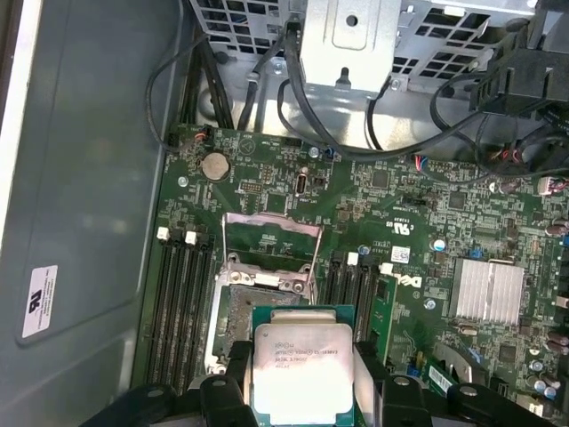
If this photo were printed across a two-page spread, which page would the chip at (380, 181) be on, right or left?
right
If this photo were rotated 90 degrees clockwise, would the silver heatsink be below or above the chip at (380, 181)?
below
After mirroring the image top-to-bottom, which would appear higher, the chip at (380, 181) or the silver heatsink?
the silver heatsink
